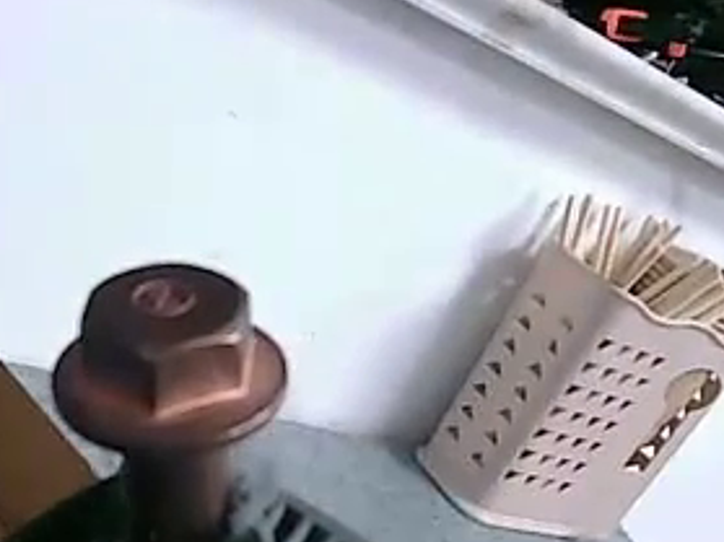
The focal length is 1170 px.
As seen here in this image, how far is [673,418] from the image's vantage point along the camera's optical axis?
0.726 metres

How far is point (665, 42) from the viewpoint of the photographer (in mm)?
706

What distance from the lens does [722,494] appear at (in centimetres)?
88.1

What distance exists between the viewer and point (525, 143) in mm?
652

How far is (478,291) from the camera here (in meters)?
0.692

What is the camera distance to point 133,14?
0.498 m

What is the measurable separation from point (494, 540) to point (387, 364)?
0.387 ft

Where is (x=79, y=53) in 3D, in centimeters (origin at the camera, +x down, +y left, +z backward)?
(-9.3, 12.0, -49.3)

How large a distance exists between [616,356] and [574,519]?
0.409 feet

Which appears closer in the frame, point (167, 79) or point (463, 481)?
point (167, 79)

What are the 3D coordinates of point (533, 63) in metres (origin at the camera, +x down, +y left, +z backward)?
(-0.103, -0.084, -0.605)

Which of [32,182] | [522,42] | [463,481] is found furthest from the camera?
[463,481]

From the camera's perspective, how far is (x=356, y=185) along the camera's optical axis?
0.609 m

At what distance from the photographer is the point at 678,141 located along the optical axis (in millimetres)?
685

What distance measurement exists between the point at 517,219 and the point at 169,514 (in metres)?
0.576

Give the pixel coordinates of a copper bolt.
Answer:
(167,372)

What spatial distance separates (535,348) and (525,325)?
0.67 inches

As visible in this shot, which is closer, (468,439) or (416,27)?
(416,27)
